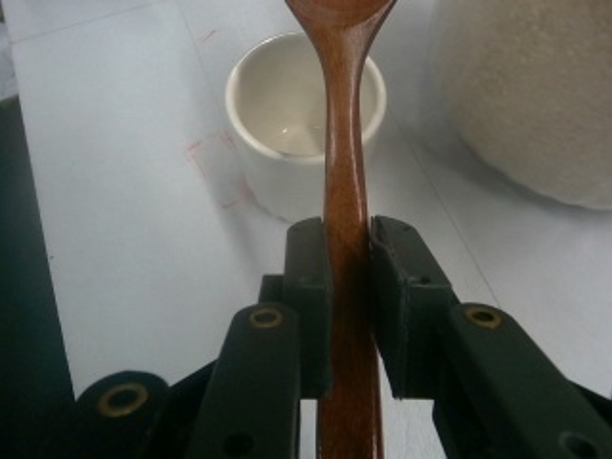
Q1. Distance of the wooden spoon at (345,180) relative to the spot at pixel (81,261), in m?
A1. ~0.173 m

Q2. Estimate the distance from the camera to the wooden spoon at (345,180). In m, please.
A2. ~0.093 m

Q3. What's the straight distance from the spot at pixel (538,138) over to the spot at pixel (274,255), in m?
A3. ~0.130 m

